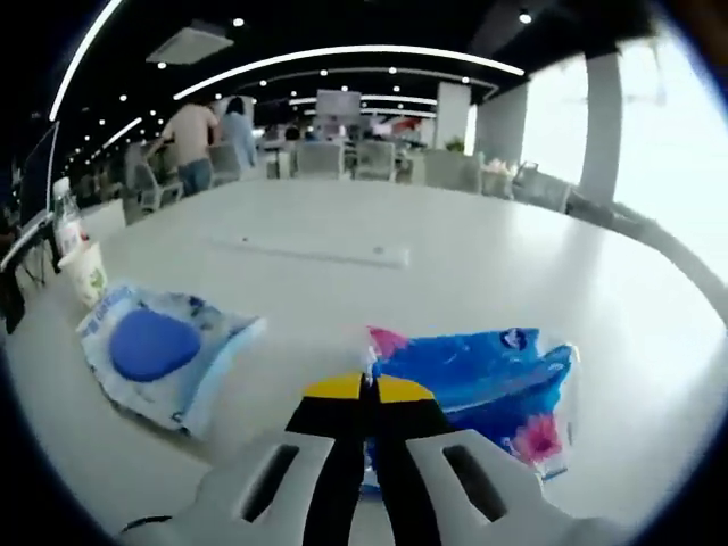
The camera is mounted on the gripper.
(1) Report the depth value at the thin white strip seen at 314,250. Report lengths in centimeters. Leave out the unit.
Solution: 30.5
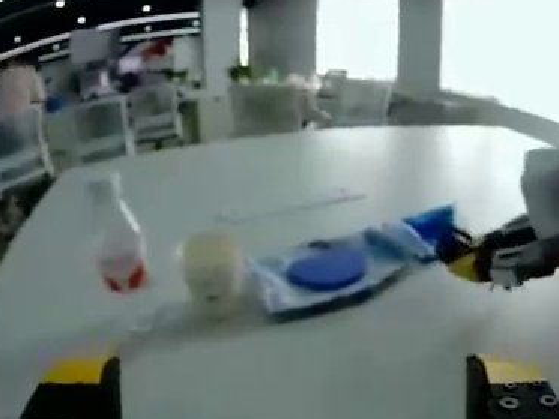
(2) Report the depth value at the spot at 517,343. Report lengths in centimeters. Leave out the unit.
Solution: 26.5
